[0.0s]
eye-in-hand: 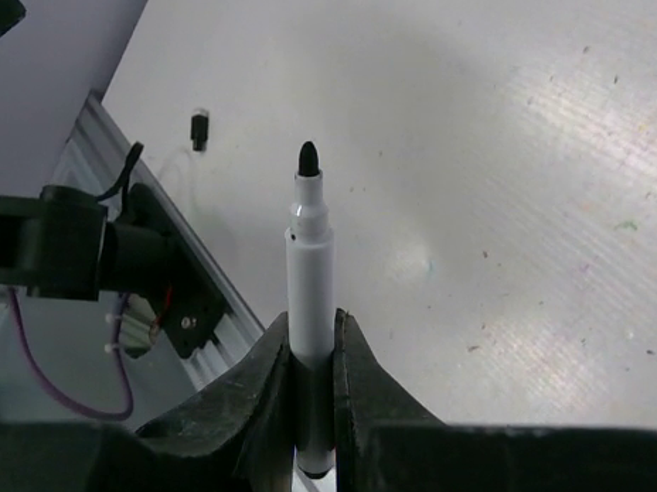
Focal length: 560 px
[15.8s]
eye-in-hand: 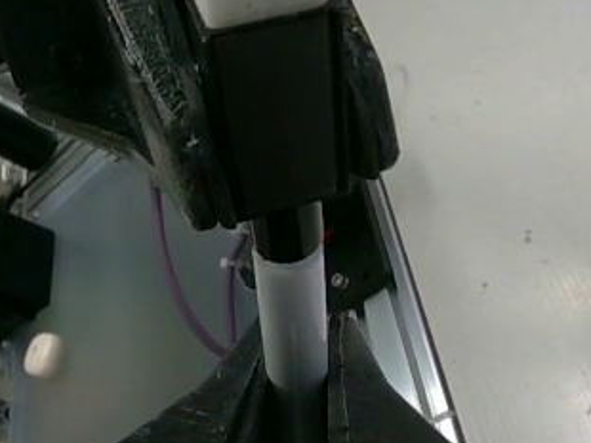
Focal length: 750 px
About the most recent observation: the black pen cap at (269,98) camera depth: 7.4 cm
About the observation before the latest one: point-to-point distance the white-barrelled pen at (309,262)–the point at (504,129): 26.0 cm
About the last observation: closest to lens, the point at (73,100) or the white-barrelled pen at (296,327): the white-barrelled pen at (296,327)
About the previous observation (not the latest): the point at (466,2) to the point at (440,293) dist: 19.1 cm
